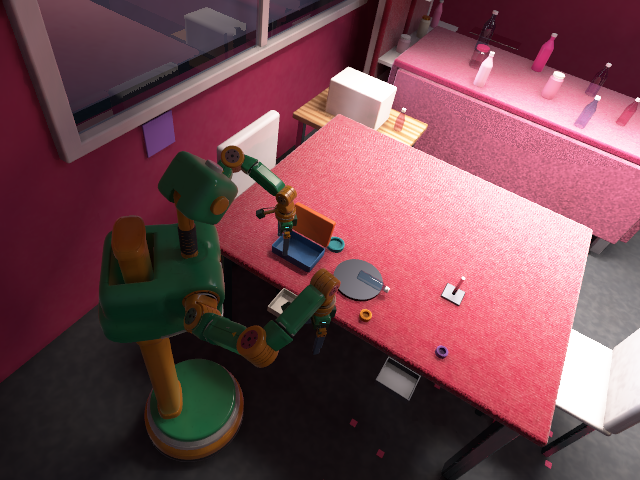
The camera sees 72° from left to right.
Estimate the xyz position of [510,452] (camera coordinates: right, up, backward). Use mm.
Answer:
(908, -1013, -2082)

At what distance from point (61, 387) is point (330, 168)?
1604mm

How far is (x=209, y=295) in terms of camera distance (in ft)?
3.723

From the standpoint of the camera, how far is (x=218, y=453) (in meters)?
1.898

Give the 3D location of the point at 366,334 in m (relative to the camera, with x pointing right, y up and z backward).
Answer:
(0.164, -0.334, -1.546)

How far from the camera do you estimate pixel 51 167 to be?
1662 millimetres

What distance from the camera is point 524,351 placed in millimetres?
1591

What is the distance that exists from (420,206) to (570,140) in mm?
1327

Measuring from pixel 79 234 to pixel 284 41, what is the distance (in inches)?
61.01

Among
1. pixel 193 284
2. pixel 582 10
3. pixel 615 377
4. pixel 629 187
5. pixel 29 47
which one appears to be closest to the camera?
pixel 193 284

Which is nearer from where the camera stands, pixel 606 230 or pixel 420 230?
pixel 420 230

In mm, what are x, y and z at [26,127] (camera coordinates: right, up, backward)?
(-1009, 387, -1502)

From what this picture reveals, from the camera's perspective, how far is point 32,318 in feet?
6.381

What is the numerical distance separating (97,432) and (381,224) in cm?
152.5

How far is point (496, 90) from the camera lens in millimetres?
2882

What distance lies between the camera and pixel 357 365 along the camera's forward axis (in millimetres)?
2271

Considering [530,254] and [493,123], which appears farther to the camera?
[493,123]

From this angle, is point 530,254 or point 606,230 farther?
point 606,230

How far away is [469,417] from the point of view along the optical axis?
7.117 feet

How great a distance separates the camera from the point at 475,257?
1877mm

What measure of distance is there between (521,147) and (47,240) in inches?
107.79

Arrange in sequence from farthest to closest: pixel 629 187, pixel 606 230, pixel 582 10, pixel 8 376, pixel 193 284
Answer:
pixel 582 10 > pixel 606 230 > pixel 629 187 > pixel 8 376 > pixel 193 284

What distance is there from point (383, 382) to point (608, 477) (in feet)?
4.853
